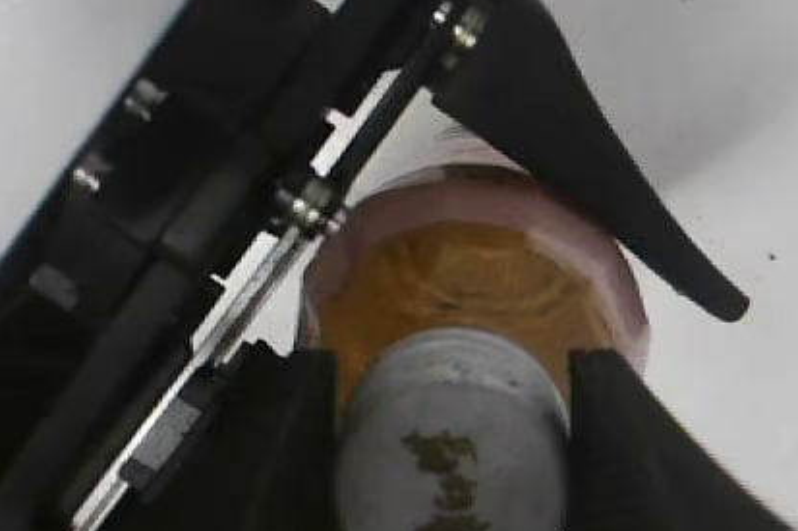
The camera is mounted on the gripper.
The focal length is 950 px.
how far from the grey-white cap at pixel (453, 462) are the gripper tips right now 16 millimeters
